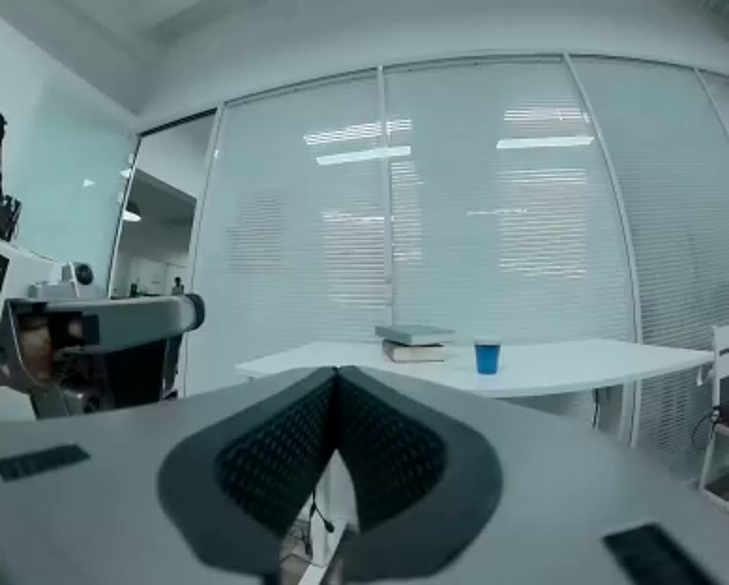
Q1. the depth at pixel (561, 120) in feet? Just the number.
A1. 3.6

Q2. depth check: pixel (107, 119) vs pixel (527, 160), which is farther
A2. pixel (107, 119)

Q3. farther from camera: pixel (328, 132) than pixel (178, 115)?
A3. no

